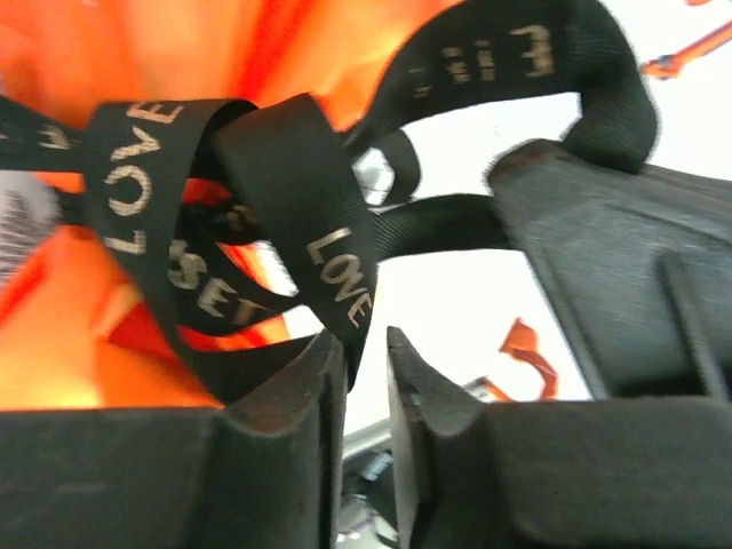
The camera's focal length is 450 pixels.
Estimate the true distance between the ribbon at 286,161 and pixel 646,277. Give it in inches.
Answer: ~3.1 in
What depth would a depth sensor at the camera report for the ribbon at 286,161 in inches?
Answer: ~3.9 in
how far between pixel 531,161 and pixel 603,126
Give it in inches.
Answer: ~0.5 in
Order pixel 334,363 and pixel 367,40 by distance to the camera: which is closest?
Answer: pixel 334,363
For the log: distance between pixel 334,363 and pixel 367,40 in inches?
Answer: ~4.3 in
Please tell me the depth of pixel 603,126 as seen from the camera. Give it in inches.
Answer: ~3.1 in
Estimate the camera's range to pixel 506,372. Give it in inches.
Answer: ~29.3 in
